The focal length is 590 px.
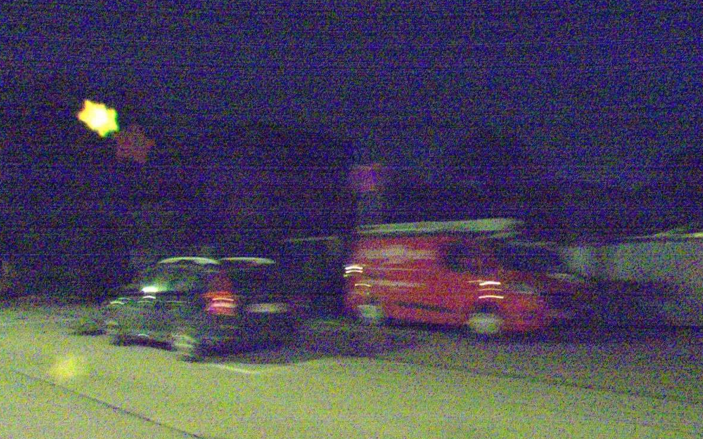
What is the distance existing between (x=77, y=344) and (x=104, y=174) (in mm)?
16443

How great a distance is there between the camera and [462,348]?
31.3 ft

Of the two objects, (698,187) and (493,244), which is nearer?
(493,244)

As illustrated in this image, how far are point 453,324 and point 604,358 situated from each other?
10.5ft

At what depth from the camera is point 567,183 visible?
33.9 m

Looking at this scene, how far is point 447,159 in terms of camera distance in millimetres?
65898

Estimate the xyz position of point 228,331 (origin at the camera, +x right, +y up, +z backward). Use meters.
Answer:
(-1.70, -1.52, -8.27)

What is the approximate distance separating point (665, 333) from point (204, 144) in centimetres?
3620

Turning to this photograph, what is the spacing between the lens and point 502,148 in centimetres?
6548

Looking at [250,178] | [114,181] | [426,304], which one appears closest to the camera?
[426,304]

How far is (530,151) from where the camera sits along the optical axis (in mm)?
68158

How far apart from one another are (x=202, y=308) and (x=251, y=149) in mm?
32241

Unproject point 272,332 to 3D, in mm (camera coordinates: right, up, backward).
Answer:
(-1139, -1602, -8612)

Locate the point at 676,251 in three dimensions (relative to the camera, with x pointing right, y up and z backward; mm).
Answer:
(7272, -689, -12850)

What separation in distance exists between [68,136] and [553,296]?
70.2 feet

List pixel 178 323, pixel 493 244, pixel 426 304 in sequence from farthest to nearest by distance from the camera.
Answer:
pixel 493 244 → pixel 426 304 → pixel 178 323

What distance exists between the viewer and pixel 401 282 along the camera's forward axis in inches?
466

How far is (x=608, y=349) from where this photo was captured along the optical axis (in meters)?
9.26

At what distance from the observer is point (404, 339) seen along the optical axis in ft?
35.2

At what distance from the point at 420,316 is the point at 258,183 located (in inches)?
1084

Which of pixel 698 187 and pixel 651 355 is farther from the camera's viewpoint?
pixel 698 187

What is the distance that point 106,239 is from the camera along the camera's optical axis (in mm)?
24352

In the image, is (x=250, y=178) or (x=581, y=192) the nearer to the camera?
(x=581, y=192)
